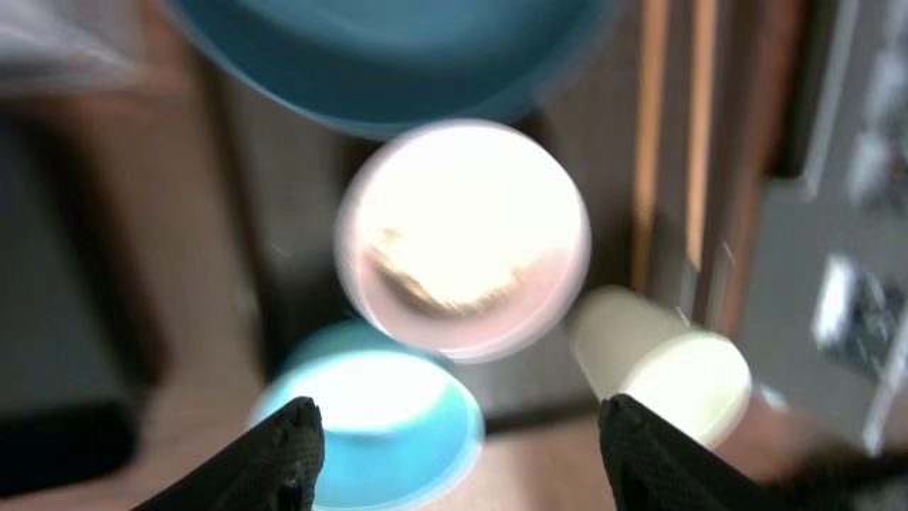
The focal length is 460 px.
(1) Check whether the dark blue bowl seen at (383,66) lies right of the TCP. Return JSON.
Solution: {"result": false}
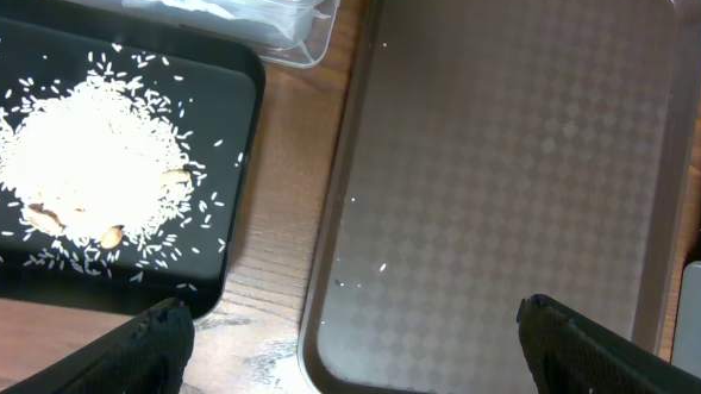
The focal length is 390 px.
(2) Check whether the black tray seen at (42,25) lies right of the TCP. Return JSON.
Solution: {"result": false}
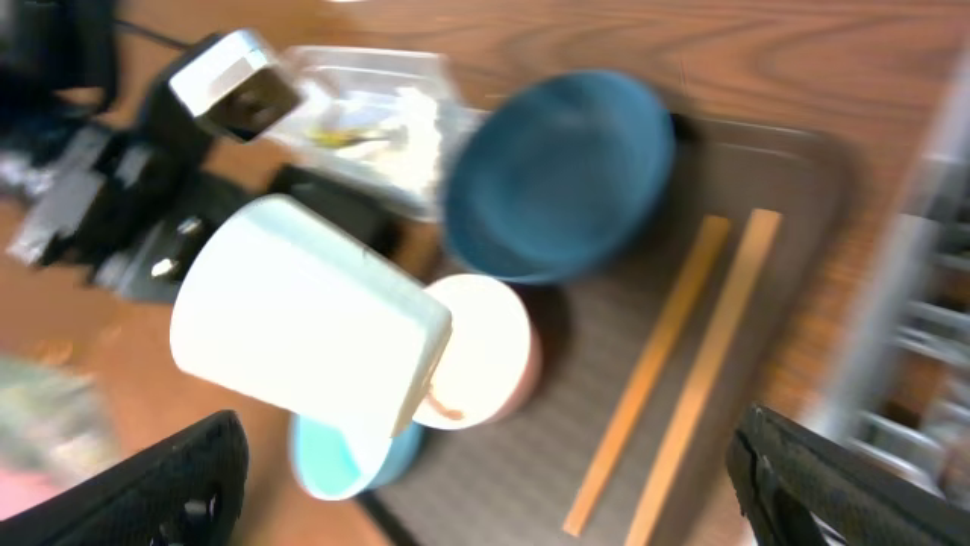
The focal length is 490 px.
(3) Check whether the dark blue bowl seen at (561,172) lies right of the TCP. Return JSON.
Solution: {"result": true}
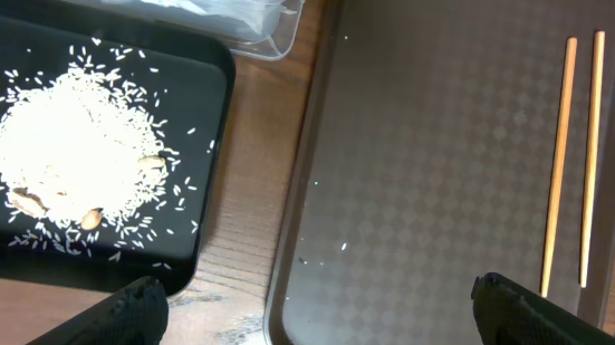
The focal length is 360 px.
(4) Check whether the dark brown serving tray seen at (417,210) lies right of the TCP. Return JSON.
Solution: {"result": true}
